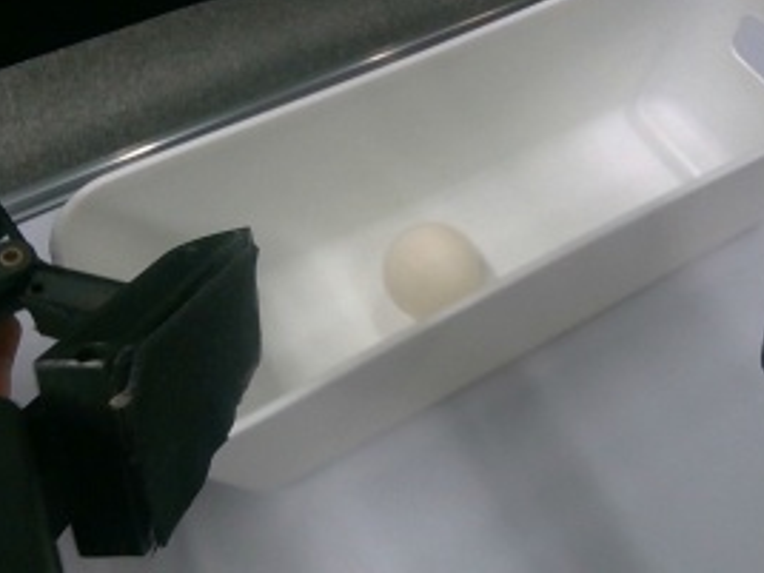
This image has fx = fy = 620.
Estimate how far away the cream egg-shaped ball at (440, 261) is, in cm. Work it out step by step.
Actual size ≈ 4.3 cm
Endpoints: (387, 293), (471, 243)
Apparent size = √((471 - 387)² + (293 - 243)²) = 98 px
Distance = focal length × actual size / apparent size = 620 × 4.3 / 98 = 27.2 cm
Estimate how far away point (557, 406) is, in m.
0.252
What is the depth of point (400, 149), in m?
0.258
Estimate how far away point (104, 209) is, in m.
0.203
